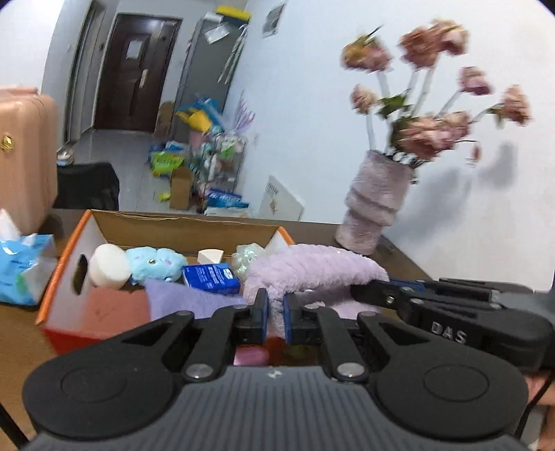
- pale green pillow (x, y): not in view
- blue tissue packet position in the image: (211, 277)
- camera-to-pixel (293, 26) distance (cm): 135.6
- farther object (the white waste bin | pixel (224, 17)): no white waste bin visible
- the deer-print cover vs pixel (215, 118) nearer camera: no deer-print cover visible
